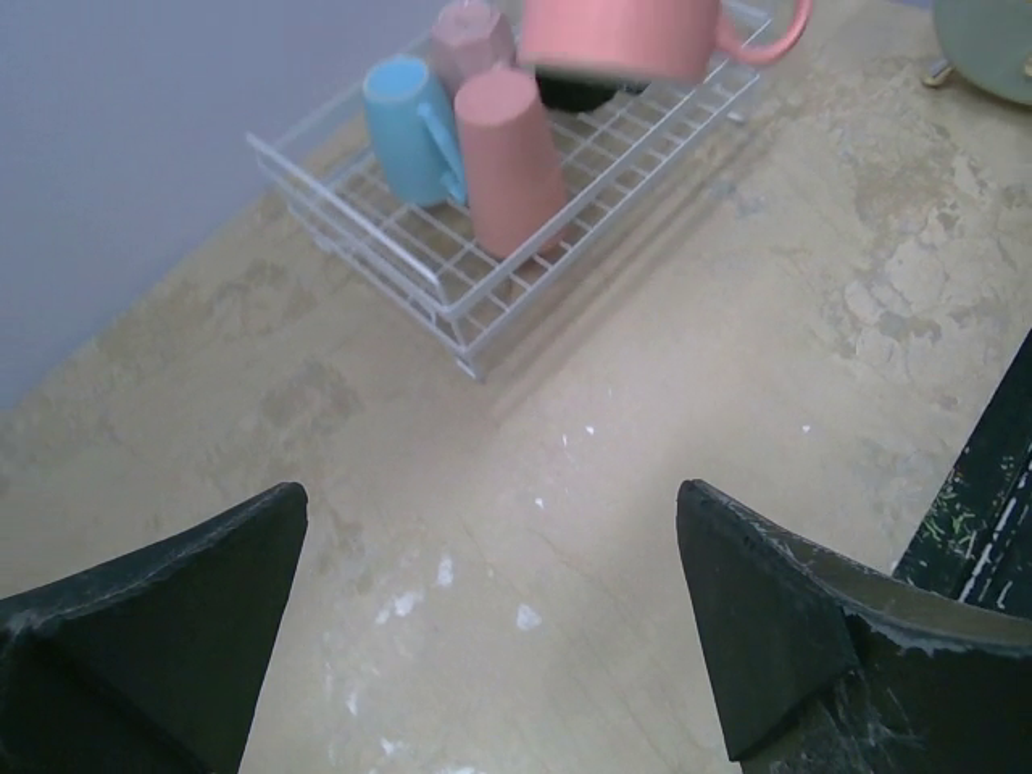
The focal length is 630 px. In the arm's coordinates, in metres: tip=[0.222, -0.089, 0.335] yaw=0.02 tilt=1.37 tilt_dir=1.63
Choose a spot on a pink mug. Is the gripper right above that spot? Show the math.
Pink mug: pixel (597, 39)
Spot straight below the gripper: (591, 671)
Offset right in the picture ~ 0.038 m
Offset up in the picture ~ 0.181 m
Picture right, in the arm's axes = (cos(yaw), sin(yaw)) = (cos(0.02), sin(0.02)) = (1.000, 0.020)
Picture up, in the arm's axes = (-sin(yaw), cos(yaw)) = (-0.020, 1.000)
Move = offset right * picture right + offset up * picture up = 0.038 * (1.000, 0.020) + 0.181 * (-0.020, 1.000) = (0.034, 0.182) m
New position = tip + move = (0.222, -0.089) + (0.034, 0.182) = (0.256, 0.093) m
Distance to move = sqrt(0.034**2 + 0.182**2) = 0.185 m
Lined up (within 0.02 m)? 0.185 >= 0.02, so no
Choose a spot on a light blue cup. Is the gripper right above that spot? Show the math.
Light blue cup: pixel (410, 120)
Spot straight below the gripper: (591, 671)
Offset right in the picture ~ -0.113 m
Offset up in the picture ~ 0.399 m
Picture right, in the arm's axes = (cos(yaw), sin(yaw)) = (cos(0.02), sin(0.02)) = (1.000, 0.020)
Picture up, in the arm's axes = (-sin(yaw), cos(yaw)) = (-0.020, 1.000)
Move = offset right * picture right + offset up * picture up = -0.113 * (1.000, 0.020) + 0.399 * (-0.020, 1.000) = (-0.121, 0.397) m
New position = tip + move = (0.222, -0.089) + (-0.121, 0.397) = (0.101, 0.308) m
Distance to move = sqrt((-0.121)**2 + 0.397**2) = 0.415 m
Lined up (within 0.02 m)? 0.415 >= 0.02, so no
